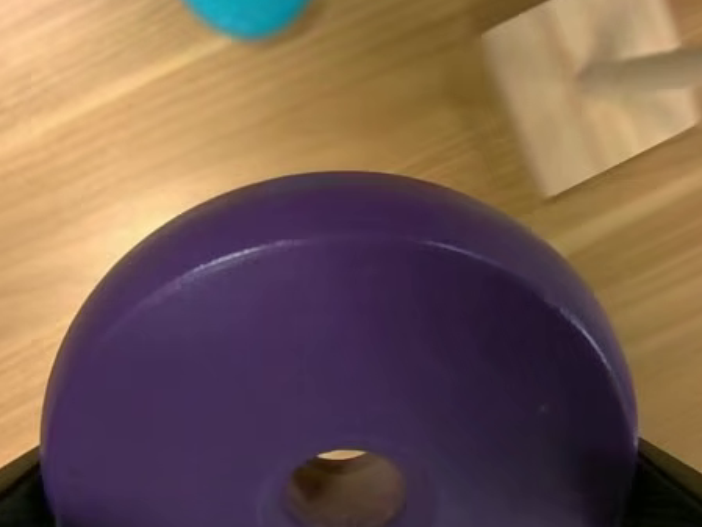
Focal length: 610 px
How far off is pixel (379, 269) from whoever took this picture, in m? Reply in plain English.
The camera sees pixel (379, 269) at a depth of 0.062 m.

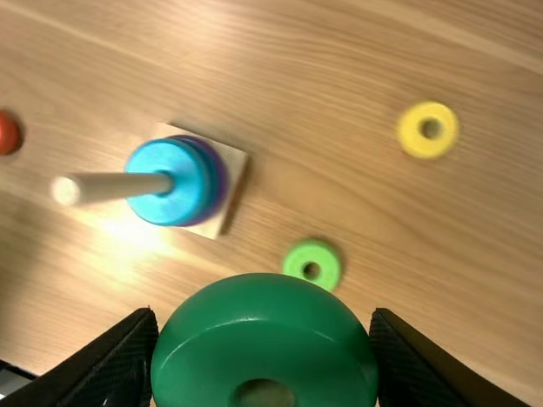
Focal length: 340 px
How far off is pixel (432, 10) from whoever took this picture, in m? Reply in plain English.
The camera sees pixel (432, 10) at a depth of 0.292 m.

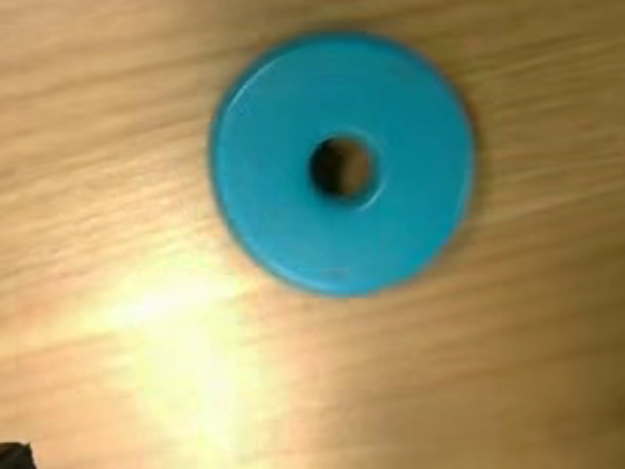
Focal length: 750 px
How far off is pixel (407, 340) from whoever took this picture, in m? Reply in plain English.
The camera sees pixel (407, 340) at a depth of 0.198 m.

